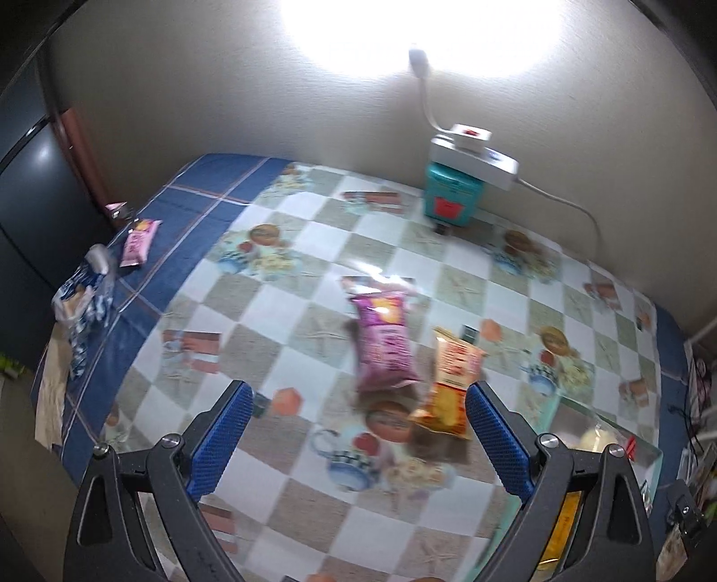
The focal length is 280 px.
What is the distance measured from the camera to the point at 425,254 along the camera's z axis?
0.353m

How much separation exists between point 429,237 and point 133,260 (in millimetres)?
459

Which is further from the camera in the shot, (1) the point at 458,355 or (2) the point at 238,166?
(2) the point at 238,166

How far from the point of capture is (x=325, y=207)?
0.397 meters

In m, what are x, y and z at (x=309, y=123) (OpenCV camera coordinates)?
(-0.082, -0.318, 0.392)

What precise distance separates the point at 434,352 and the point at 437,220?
0.212 meters

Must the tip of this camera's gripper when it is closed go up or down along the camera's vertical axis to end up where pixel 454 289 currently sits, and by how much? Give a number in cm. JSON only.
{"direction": "up", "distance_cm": 5.7}

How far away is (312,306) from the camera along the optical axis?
0.311 metres

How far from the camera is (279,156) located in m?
0.473

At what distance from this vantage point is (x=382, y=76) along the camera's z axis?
286mm

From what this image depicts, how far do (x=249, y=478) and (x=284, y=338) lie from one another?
0.508 ft

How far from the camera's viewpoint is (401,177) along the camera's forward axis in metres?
0.423

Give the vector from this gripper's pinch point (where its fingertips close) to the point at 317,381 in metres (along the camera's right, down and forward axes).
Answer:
(-0.040, 0.040, 0.137)

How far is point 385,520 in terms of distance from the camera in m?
0.198

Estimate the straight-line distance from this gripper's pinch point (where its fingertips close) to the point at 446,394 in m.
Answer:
0.137

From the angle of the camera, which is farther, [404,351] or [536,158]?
[536,158]

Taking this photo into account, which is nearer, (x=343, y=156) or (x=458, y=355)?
(x=458, y=355)

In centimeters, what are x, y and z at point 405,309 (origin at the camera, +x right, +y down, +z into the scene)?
(5.5, 0.2, 31.0)

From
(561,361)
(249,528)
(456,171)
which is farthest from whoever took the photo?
(456,171)

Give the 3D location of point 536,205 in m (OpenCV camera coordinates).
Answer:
(0.287, -0.164, 0.350)

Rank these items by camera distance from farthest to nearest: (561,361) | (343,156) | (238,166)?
1. (238,166)
2. (343,156)
3. (561,361)

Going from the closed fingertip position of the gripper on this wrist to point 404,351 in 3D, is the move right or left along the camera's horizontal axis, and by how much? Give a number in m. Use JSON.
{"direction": "right", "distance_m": 0.045}

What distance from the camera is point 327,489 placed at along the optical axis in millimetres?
214

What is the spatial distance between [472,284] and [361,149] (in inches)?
11.16

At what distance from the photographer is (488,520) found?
19.1 centimetres

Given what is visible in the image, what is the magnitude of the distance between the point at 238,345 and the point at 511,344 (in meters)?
0.315

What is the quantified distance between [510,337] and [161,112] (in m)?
0.892
